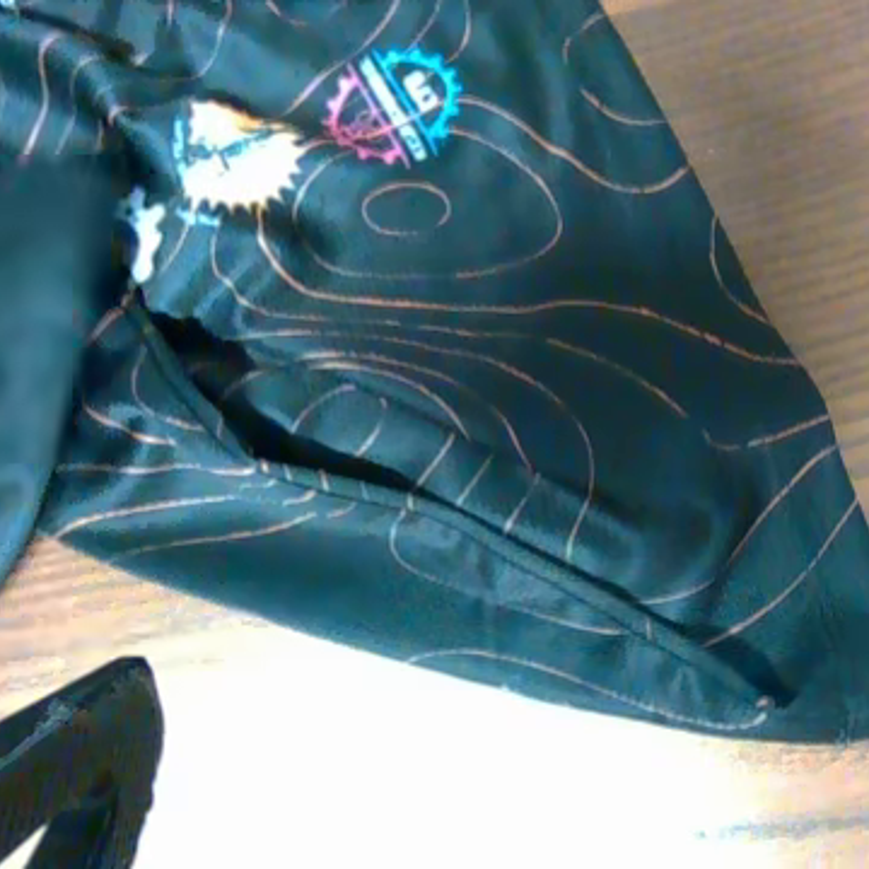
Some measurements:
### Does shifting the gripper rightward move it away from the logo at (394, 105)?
Yes

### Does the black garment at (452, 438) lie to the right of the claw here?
No

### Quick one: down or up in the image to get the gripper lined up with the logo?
up

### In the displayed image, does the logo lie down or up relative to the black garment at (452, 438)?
up

